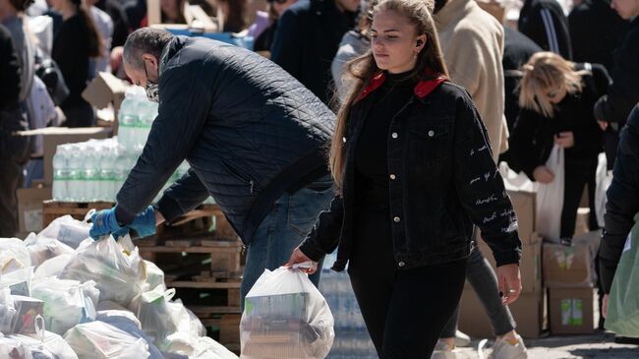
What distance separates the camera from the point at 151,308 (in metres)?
10.0

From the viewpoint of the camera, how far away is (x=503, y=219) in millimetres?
7136

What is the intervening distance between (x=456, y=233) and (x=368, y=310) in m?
0.44

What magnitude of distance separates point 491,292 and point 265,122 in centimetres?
282

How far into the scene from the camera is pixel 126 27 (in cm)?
2336

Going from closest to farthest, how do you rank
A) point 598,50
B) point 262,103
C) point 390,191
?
point 390,191 < point 262,103 < point 598,50

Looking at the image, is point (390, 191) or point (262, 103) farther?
point (262, 103)

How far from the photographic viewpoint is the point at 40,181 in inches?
571

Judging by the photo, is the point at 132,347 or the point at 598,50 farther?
the point at 598,50

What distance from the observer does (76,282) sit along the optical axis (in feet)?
30.7

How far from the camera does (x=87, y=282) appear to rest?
31.0ft

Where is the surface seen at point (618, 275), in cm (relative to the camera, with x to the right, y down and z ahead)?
(105, 34, 798)

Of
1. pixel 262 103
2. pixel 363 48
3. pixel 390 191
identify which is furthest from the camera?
pixel 363 48

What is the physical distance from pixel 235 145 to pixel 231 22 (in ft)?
33.5

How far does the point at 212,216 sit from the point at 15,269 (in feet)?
12.3

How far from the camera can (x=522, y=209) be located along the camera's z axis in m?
13.0

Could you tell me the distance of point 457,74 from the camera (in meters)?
10.8

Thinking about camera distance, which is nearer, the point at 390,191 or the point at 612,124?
the point at 390,191

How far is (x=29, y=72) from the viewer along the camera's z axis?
51.0 ft

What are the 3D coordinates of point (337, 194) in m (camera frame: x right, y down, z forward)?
(0.06, 0.05, 7.55)

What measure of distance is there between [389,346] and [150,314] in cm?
315

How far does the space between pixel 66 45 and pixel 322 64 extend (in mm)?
5191

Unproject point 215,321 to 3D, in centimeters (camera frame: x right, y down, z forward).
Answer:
(-54, 73, 1171)
